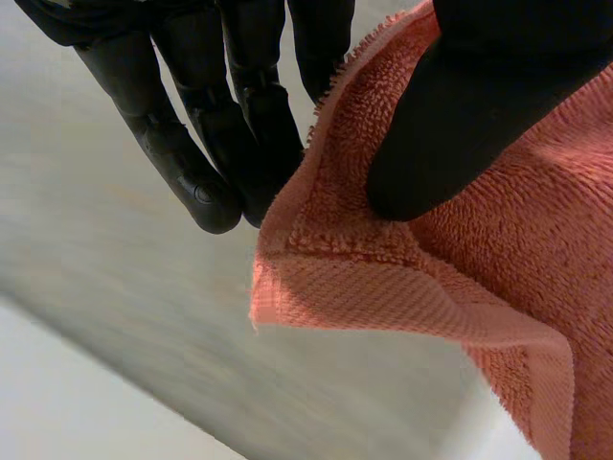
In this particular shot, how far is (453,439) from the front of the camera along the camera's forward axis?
1.683 ft

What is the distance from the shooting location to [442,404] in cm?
51.3

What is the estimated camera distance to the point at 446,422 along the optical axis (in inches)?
20.16
